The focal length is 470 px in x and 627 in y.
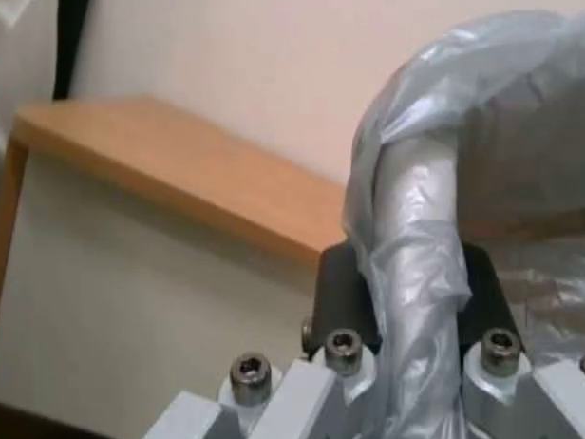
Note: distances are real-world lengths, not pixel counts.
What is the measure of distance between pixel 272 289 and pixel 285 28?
1.202ft

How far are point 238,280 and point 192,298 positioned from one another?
3.4 centimetres

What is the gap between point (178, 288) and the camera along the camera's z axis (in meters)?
0.34

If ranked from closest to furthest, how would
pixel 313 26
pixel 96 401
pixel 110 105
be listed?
1. pixel 96 401
2. pixel 110 105
3. pixel 313 26

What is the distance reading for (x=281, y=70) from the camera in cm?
63.4

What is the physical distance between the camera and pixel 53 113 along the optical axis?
1.137 ft

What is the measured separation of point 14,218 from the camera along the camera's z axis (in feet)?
1.09

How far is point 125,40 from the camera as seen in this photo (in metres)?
0.62

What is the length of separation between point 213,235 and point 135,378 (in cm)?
10.0

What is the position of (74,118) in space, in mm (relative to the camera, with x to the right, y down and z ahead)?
(-159, -56, 363)

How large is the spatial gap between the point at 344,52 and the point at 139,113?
0.28 metres

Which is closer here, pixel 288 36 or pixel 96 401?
pixel 96 401

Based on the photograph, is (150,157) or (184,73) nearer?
(150,157)

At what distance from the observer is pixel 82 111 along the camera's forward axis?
391mm

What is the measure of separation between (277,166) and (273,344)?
25.0 centimetres

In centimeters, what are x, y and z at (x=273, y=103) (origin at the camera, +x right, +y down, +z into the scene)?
(-2.4, -11.9, 64.1)

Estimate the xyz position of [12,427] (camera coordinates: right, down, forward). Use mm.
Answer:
(-229, 129, 409)

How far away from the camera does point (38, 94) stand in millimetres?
504

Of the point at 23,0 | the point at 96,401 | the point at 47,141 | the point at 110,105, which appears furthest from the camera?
the point at 110,105

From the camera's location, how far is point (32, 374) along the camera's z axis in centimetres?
34.9

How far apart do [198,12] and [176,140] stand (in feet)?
0.73

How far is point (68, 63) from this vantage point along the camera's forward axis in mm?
619
